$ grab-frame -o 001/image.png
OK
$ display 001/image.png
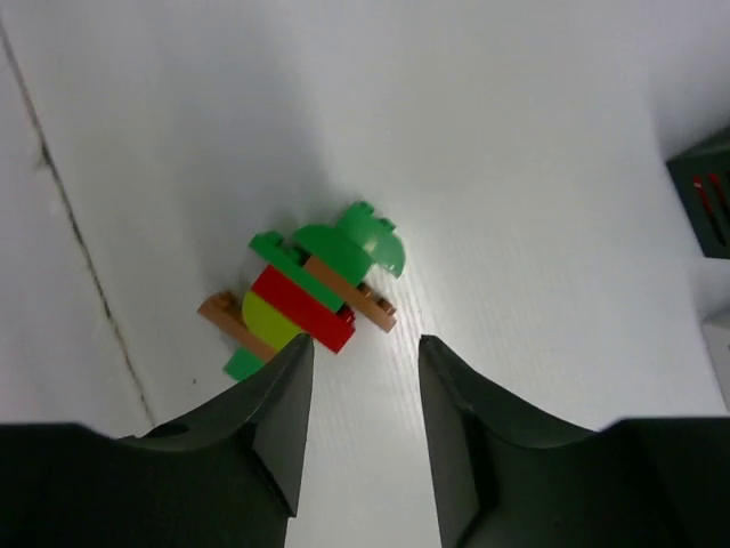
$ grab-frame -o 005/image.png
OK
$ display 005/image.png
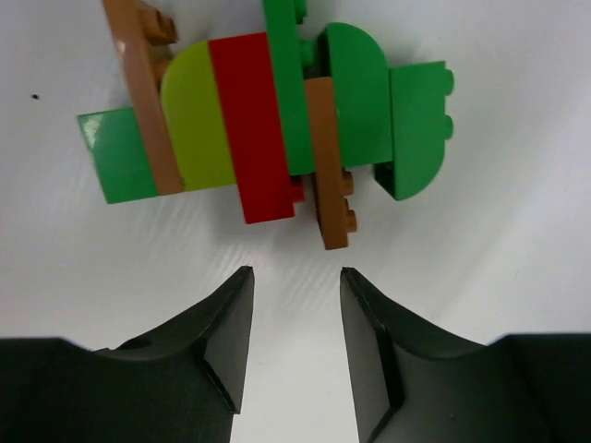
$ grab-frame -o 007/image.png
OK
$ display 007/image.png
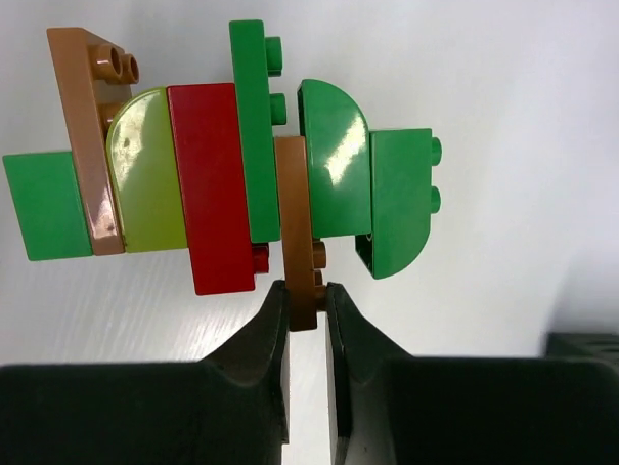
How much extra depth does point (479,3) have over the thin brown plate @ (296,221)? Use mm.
118

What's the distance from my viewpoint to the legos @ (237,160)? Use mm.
118

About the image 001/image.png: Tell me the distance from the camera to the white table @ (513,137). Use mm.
291

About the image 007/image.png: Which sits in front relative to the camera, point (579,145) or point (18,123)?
point (18,123)

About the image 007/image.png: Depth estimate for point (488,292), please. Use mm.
269

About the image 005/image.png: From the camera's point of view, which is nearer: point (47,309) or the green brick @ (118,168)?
green brick @ (118,168)

